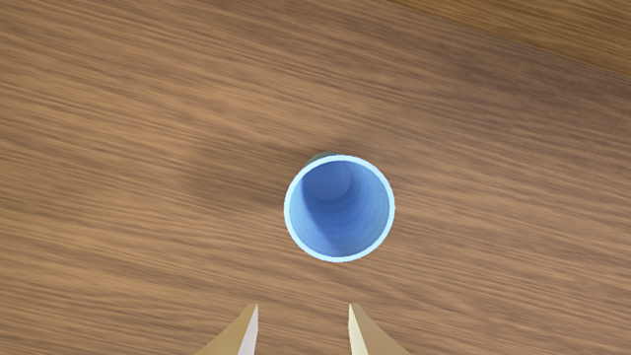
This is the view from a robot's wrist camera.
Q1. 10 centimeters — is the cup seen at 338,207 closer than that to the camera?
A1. no

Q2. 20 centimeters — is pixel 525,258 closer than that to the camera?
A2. no

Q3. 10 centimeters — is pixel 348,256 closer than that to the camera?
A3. no

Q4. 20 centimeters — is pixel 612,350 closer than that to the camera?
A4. no

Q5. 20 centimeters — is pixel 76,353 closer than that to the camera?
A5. no

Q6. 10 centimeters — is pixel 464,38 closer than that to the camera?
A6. no

